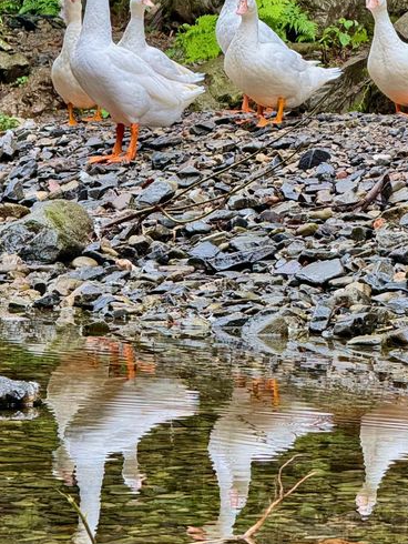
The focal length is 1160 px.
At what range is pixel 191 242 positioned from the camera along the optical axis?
7.27 m

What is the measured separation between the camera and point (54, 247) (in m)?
7.16

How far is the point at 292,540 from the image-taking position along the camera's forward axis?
7.95 feet

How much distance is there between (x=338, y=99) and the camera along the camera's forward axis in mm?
11280

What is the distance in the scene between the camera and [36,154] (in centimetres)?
997

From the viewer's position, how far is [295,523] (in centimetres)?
255

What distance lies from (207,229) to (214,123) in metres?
2.94

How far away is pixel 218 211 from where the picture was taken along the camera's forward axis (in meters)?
7.66

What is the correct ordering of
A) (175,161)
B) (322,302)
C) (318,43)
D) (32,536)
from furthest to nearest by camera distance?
1. (318,43)
2. (175,161)
3. (322,302)
4. (32,536)

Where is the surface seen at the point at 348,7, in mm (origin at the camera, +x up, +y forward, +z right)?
(3121, 13534, 1708)

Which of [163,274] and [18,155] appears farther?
[18,155]

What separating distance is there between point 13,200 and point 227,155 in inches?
66.8

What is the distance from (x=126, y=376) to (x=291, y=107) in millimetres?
6207

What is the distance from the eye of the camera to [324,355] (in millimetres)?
5139

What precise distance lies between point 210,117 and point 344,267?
177 inches

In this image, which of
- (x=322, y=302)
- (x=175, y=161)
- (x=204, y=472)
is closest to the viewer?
(x=204, y=472)

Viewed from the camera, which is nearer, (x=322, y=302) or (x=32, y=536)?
(x=32, y=536)

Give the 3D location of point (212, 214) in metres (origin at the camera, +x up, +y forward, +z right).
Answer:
(0.38, 7.61, 0.05)

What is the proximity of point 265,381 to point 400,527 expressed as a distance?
1.97 metres

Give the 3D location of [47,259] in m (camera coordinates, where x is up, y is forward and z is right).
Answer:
(0.08, 7.16, -0.97)

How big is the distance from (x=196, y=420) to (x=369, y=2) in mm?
7419

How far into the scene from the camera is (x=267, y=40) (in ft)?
33.1

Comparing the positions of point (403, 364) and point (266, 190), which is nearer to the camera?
point (403, 364)
